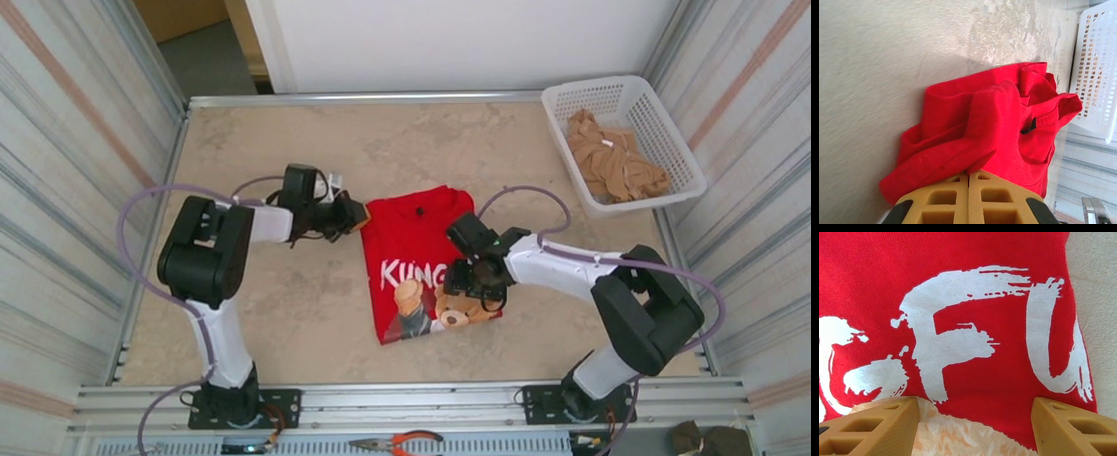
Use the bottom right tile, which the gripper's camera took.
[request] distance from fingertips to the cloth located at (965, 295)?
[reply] ~5cm
